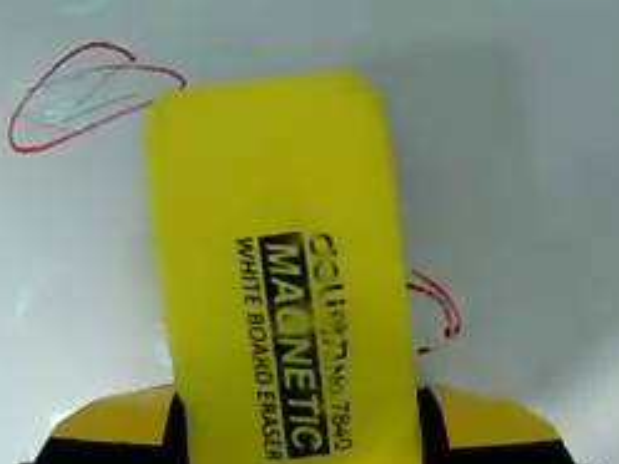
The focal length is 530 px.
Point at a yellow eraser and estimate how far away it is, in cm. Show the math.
Pixel: (278, 243)
Edge pixels: (167, 342), (408, 316)
Span in pixels = sqrt((408 - 167)^2 + (342 - 316)^2) = 242 px
Real span: about 4.6 cm
Depth = focal length * real span / span in pixels = 530 * 4.6 / 242 = 10.1 cm
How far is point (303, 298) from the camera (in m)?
0.094
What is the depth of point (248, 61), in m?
0.140
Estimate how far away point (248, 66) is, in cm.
14.0
